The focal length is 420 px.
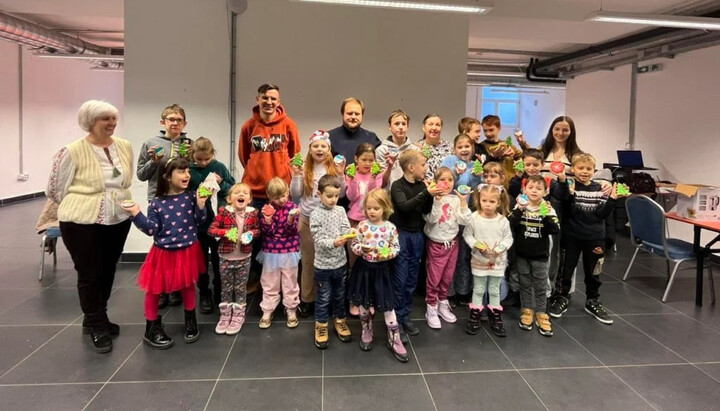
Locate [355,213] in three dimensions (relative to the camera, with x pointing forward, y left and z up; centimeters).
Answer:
(308, 3, -6)

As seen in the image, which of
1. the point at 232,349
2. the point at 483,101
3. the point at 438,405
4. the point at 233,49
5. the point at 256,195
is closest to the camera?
the point at 438,405

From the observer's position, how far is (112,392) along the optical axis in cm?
227

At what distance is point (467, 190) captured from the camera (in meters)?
2.97

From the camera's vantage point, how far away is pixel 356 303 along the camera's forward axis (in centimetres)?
272

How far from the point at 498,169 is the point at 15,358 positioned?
11.1 feet

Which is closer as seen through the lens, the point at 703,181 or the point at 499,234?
the point at 499,234

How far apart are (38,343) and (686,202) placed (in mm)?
5409

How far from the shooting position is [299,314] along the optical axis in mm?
3295

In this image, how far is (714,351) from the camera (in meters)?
2.89

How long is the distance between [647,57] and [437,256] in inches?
226

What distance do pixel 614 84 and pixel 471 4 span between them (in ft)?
16.6

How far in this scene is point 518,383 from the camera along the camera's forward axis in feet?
8.00

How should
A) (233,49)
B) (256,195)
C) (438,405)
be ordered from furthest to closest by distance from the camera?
(233,49), (256,195), (438,405)

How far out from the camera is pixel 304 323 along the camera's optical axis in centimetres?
317

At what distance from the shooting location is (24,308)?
3.34 meters

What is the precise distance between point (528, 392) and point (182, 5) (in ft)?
15.4

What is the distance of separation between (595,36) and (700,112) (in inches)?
71.8

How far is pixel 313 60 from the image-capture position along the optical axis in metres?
4.75

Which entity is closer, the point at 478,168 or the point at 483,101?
the point at 478,168

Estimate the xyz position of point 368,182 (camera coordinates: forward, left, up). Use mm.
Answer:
(3088, -62, 168)

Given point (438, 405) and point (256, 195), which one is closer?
point (438, 405)

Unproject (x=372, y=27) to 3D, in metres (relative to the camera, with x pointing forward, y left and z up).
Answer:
(4.79, -0.14, 2.01)
